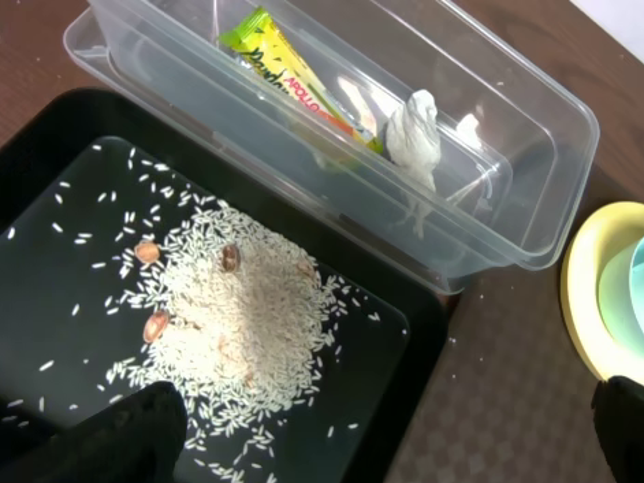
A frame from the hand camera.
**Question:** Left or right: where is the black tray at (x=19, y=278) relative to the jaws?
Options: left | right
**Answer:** left

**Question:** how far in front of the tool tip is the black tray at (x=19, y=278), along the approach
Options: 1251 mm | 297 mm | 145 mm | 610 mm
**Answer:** 145 mm

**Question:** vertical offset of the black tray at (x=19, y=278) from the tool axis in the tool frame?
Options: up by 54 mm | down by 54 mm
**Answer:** down by 54 mm

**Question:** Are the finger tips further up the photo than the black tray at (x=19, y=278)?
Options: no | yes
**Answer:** no

